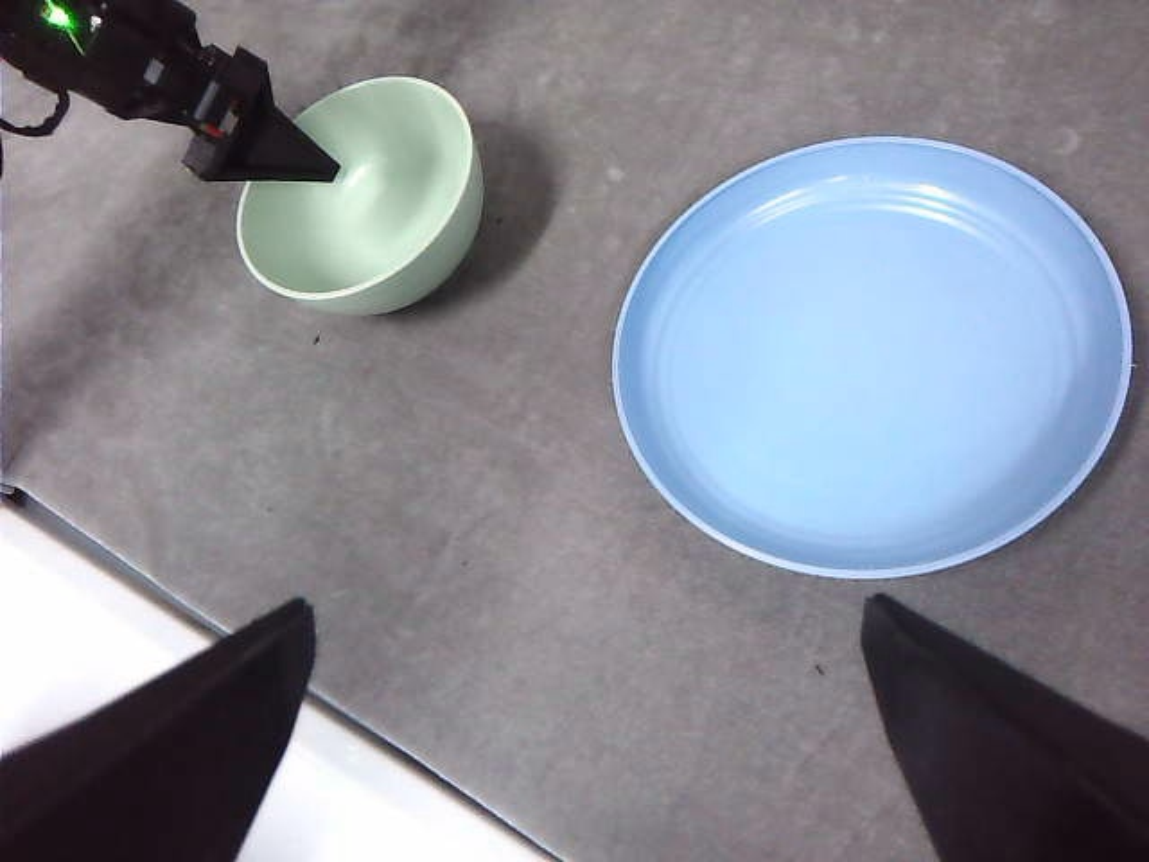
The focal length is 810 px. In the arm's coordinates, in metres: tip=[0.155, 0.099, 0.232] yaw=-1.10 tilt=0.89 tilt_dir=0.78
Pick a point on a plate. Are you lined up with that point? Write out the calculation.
Plate: pixel (873, 351)
Going straight down, the gripper lands at: (786, 752)
Gap right in the image ≈ 0.054 m
Gap up in the image ≈ 0.160 m
Image right, in the arm's axes = (cos(yaw), sin(yaw)) = (cos(-1.10), sin(-1.10)) = (0.454, -0.891)
Image up, in the arm's axes = (-sin(yaw), cos(yaw)) = (0.891, 0.454)
Move = gap right × image right + gap up × image up = 0.054 × (0.454, -0.891) + 0.160 × (0.891, 0.454) = (0.167, 0.025) m
Goal = tip + move = (0.155, 0.099) + (0.167, 0.025) = (0.322, 0.124) m
Distance to move = √(0.167² + 0.025²) = 0.169 m
Lined up (within 0.02 m)? 0.169 ≥ 0.02, so no
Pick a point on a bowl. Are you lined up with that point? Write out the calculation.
Bowl: pixel (368, 200)
Going straight down, the gripper lands at: (786, 752)
Gap right in the image ≈ -0.201 m
Gap up in the image ≈ 0.297 m
Image right, in the arm's axes = (cos(yaw), sin(yaw)) = (cos(-1.10), sin(-1.10)) = (0.454, -0.891)
Image up, in the arm's axes = (-sin(yaw), cos(yaw)) = (0.891, 0.454)
Move = gap right × image right + gap up × image up = -0.201 × (0.454, -0.891) + 0.297 × (0.891, 0.454) = (0.173, 0.314) m
Goal = tip + move = (0.155, 0.099) + (0.173, 0.314) = (0.328, 0.413) m
Distance to move = √(0.173² + 0.314²) = 0.359 m
Lined up (within 0.02 m)? 0.359 ≥ 0.02, so no
